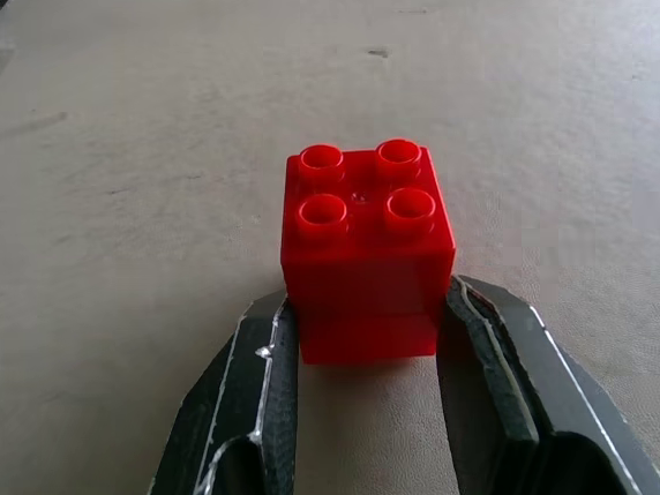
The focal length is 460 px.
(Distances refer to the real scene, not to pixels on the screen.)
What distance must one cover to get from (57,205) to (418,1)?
0.568ft

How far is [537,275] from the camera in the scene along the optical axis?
0.389ft

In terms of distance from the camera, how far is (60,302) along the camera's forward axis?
122mm

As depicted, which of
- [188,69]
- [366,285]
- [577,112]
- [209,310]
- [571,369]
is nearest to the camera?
[571,369]

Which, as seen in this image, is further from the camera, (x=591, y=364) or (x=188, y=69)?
(x=188, y=69)

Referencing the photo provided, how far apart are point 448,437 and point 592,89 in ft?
0.456

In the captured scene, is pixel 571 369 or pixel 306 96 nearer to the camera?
pixel 571 369

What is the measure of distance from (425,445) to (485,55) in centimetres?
15.1

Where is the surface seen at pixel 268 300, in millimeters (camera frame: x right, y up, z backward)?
(-12, -11, -90)

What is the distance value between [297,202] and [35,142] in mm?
127

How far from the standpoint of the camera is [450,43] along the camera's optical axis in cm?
18.6

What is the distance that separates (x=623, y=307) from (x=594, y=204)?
34 millimetres

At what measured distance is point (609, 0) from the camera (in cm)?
19.8

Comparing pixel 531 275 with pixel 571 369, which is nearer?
pixel 571 369

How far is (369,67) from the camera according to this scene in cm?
17.9

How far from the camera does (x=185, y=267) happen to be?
12.7 centimetres

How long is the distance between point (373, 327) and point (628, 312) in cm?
6.7

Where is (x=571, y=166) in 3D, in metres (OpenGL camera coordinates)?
(0.076, 0.025, -0.141)

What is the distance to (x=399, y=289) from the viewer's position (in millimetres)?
86

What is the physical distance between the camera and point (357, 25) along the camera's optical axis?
197mm

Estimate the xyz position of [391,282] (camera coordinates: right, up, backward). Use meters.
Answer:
(0.012, -0.007, -0.085)

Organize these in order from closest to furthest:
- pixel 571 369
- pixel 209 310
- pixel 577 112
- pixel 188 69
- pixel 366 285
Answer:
pixel 571 369 → pixel 366 285 → pixel 209 310 → pixel 577 112 → pixel 188 69

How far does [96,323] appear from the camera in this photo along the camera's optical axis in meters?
0.118
